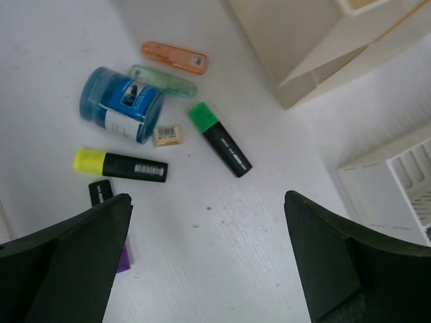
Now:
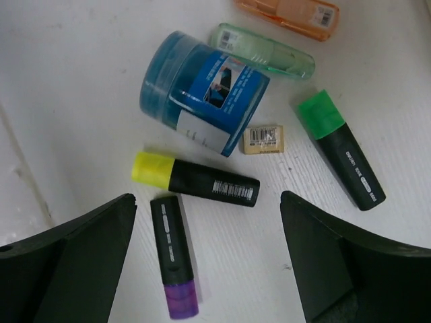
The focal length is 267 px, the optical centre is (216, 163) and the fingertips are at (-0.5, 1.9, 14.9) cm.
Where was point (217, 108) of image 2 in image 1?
[129, 107]
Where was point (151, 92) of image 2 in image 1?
[86, 102]
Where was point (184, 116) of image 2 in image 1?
[109, 114]
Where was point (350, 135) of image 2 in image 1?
[222, 128]
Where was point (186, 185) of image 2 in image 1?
[115, 169]
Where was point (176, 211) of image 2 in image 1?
[109, 190]
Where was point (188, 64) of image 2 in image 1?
[110, 84]
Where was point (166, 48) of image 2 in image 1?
[95, 75]
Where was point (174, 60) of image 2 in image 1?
[101, 82]
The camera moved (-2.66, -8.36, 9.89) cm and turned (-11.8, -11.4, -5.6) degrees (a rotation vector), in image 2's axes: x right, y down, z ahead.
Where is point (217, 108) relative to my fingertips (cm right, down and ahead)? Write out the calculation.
Same point in image 1: (129, 107)
Lens distortion: small
With the camera's turn undone = (129, 107) rotated by (11.8, 11.4, 5.6) degrees = (190, 44)
Disparity in y = 44 - 108 = -64 px
Pixels from centre = 44 - 163 = -119 px
Depth = (focal length * move down - pixels from centre * move ahead) / disparity = (267 * (-8.36) - (-119) * 9.89) / (-64) = (-2232.12 - (-1176.91)) / (-64) = -1055.21 / (-64) = 16.5 cm
Right of the camera = (x - centre x) * depth / focal length = (217 - 216) * 16.5 / 267 = 0.1 cm
Down from the camera = (y - centre y) * depth / focal length = (108 - 163) * 16.5 / 267 = -3.4 cm
From the fingertips = (right, down, depth) - fingertips = (0.1, -3.4, 16.5) - (-0.5, 1.9, 14.9) = (0.6, -5.3, 1.6) cm
If I closed now, would that point be between the fingertips? no
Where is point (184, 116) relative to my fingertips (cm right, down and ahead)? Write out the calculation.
Same point in image 1: (109, 114)
Lens distortion: small
With the camera's turn undone = (109, 114) rotated by (11.8, 11.4, 5.6) degrees = (170, 51)
Disparity in y = 51 - 116 = -65 px
Pixels from centre = 51 - 163 = -112 px
Depth = (focal length * move down - pixels from centre * move ahead) / disparity = (267 * (-8.36) - (-112) * 9.89) / (-65) = (-2232.12 - (-1107.68)) / (-65) = -1124.44 / (-65) = 17.3 cm
Right of the camera = (x - centre x) * depth / focal length = (184 - 216) * 17.3 / 267 = -2.1 cm
Down from the camera = (y - centre y) * depth / focal length = (116 - 163) * 17.3 / 267 = -3.0 cm
From the fingertips = (right, down, depth) - fingertips = (-2.1, -3.0, 17.3) - (-0.5, 1.9, 14.9) = (-1.6, -4.9, 2.4) cm
If I closed now, would that point be between the fingertips? no
